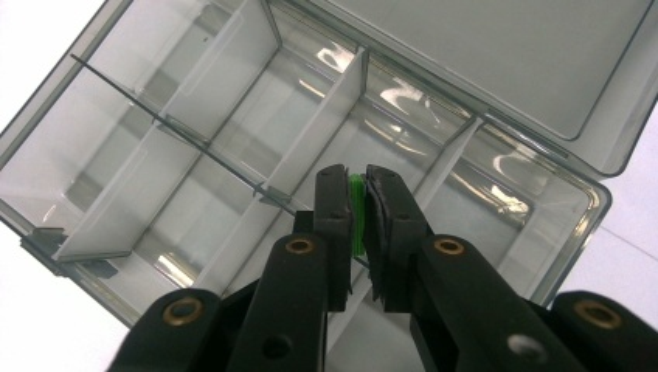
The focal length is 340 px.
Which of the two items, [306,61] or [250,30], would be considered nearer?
[250,30]

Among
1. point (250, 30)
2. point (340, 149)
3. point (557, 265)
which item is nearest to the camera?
point (557, 265)

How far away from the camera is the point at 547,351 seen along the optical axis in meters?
0.045

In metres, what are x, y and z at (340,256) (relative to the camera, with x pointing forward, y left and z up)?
(0.076, -0.003, -0.016)

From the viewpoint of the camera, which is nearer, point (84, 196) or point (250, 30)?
point (250, 30)

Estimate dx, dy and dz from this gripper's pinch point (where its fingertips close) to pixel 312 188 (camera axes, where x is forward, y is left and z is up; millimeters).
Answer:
(44, 16, 5)

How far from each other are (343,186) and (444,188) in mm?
80

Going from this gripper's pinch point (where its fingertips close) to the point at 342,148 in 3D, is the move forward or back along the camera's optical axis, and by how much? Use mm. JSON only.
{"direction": "forward", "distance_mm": 45}

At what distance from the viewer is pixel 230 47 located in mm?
133

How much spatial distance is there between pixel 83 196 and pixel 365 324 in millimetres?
150

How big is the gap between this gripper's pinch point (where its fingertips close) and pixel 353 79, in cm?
5.1

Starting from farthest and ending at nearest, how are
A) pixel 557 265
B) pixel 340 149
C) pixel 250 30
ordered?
pixel 340 149, pixel 250 30, pixel 557 265

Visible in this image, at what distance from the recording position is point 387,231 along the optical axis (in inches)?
3.07

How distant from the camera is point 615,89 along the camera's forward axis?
0.153 m

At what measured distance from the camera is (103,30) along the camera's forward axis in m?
0.136

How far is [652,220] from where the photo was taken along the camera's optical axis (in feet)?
0.474

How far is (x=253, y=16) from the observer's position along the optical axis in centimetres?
13.3

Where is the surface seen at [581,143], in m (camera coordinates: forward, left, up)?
(0.151, -0.114, 0.019)

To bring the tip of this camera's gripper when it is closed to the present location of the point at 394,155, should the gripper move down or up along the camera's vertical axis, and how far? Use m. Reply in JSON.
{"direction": "up", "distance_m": 0.020}

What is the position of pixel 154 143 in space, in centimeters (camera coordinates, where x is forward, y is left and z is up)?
(12.7, 6.6, 1.6)

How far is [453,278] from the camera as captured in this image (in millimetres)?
61

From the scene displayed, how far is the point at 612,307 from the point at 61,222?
21.0 centimetres

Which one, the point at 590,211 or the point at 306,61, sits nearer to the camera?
the point at 590,211

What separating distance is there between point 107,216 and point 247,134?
68 millimetres

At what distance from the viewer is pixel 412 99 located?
158mm

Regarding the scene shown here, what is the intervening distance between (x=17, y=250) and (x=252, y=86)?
0.463ft
